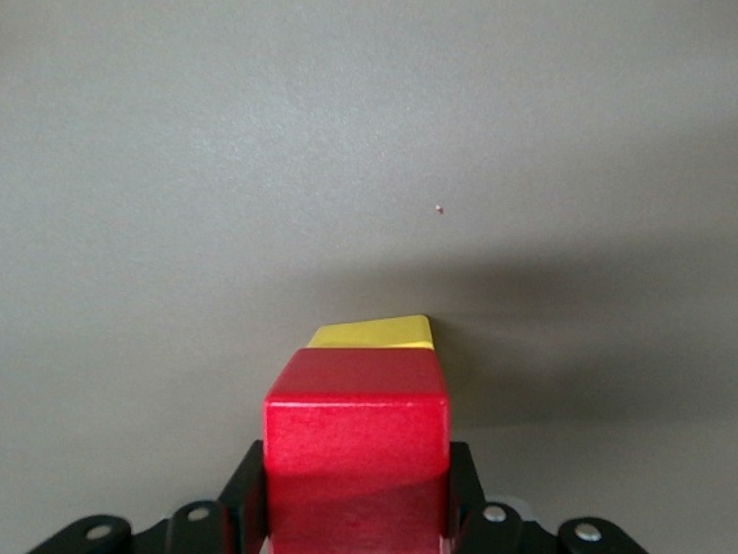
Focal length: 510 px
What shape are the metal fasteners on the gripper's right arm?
They look round.
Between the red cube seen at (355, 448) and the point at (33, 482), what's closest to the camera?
the red cube seen at (355, 448)
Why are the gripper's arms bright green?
The gripper's arms are actually black, not green.
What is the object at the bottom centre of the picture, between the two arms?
A red block
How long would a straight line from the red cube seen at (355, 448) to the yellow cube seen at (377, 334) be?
about 7.0 centimetres
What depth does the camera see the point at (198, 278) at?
about 23.0 centimetres
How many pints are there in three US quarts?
Three US quarts equal six US pints.
